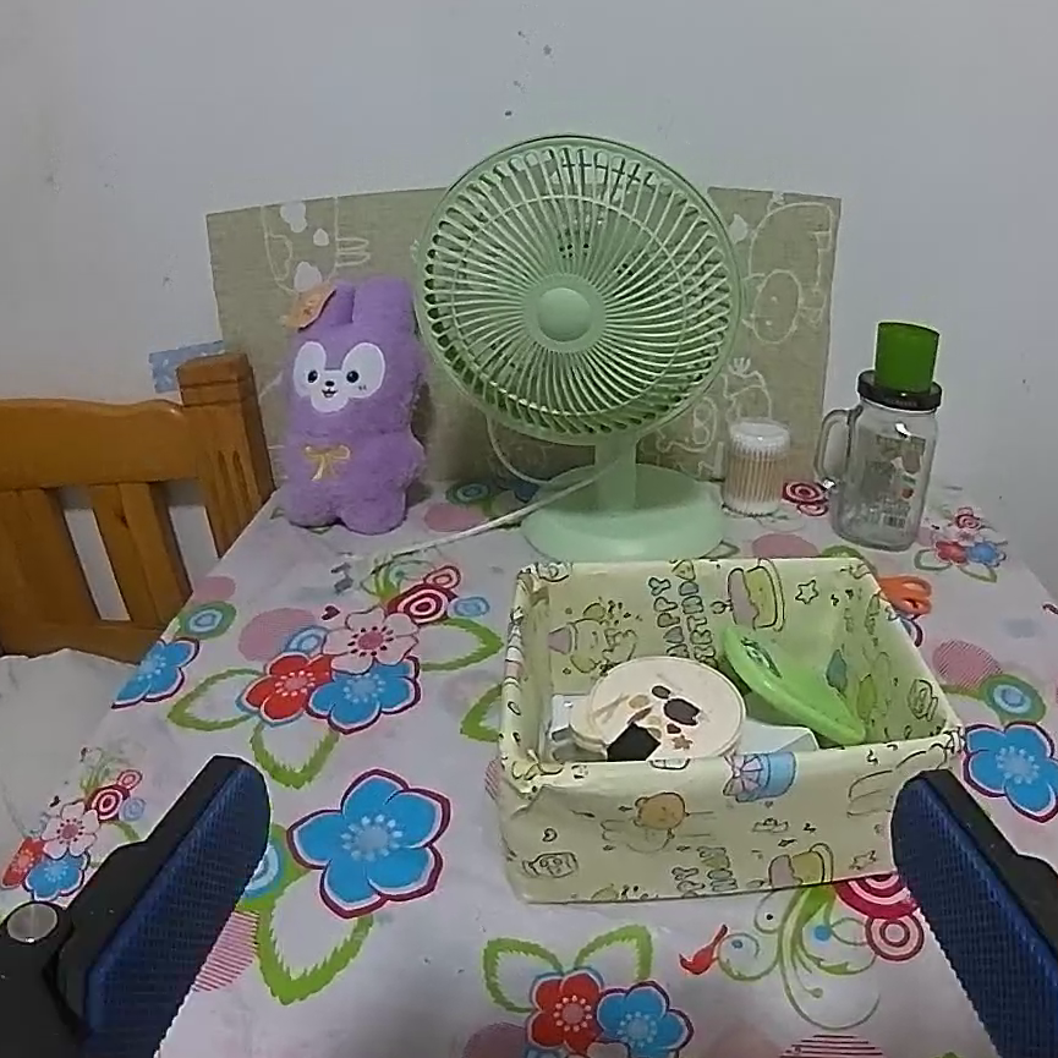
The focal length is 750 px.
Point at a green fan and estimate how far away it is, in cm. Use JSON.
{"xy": [577, 277], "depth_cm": 43.8}
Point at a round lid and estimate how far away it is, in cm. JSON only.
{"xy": [788, 685], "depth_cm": 35.4}
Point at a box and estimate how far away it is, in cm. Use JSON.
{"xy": [665, 823], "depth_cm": 28.7}
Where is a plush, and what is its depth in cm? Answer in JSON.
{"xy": [354, 453], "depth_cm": 62.1}
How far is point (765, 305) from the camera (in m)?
0.658
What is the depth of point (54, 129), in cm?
55.2
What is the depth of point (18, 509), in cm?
73.5
